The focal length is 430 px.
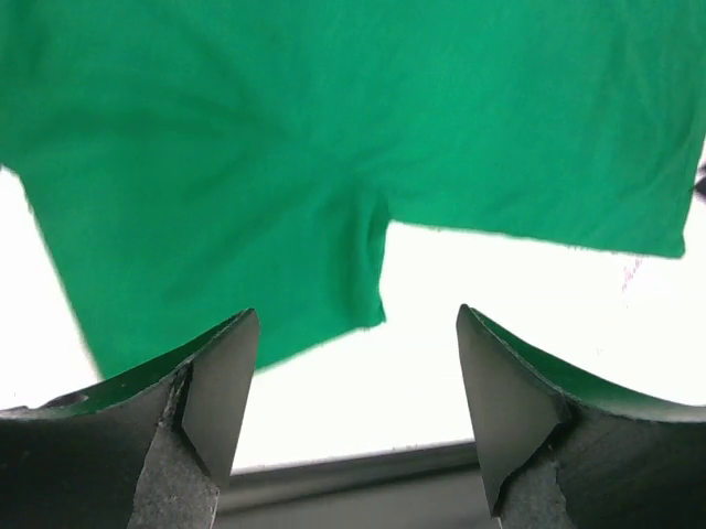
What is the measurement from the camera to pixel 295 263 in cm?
25.0

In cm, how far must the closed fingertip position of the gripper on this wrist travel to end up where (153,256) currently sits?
11.9

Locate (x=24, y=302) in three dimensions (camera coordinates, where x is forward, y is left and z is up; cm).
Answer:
(19.2, 15.0, -1.6)

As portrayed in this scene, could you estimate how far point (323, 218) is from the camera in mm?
251

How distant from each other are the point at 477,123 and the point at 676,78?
23.7 centimetres

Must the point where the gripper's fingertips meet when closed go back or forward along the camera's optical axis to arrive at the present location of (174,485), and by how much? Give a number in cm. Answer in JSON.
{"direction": "back", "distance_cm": 6.6}

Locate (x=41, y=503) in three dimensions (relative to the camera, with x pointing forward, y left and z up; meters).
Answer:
(0.054, 0.040, -0.030)

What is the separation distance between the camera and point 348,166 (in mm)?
249

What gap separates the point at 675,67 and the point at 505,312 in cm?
26.6

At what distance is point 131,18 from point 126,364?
16.2 cm

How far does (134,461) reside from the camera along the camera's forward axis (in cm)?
6.9

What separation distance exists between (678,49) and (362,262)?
13.71 inches

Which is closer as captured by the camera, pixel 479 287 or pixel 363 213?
pixel 363 213

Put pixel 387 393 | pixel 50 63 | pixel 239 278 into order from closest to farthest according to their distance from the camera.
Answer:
pixel 50 63 → pixel 239 278 → pixel 387 393

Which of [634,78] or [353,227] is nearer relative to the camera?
[353,227]

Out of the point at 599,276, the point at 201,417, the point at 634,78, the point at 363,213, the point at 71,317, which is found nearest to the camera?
the point at 201,417

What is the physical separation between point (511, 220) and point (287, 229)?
17.4 cm

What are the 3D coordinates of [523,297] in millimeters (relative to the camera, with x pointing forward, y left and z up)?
(353, -134, -25)

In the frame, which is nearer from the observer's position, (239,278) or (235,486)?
(239,278)

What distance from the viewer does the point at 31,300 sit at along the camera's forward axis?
0.632 feet

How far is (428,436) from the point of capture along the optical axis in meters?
0.339

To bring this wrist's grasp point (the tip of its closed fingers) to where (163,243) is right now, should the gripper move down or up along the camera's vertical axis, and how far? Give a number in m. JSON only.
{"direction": "up", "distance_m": 0.030}

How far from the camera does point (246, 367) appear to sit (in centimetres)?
13.5

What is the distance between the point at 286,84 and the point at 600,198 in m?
0.288

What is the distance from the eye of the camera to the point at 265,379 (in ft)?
0.849

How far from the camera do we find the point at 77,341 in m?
0.206

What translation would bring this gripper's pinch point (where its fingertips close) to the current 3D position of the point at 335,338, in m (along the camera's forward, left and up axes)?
(0.126, 0.013, -0.028)
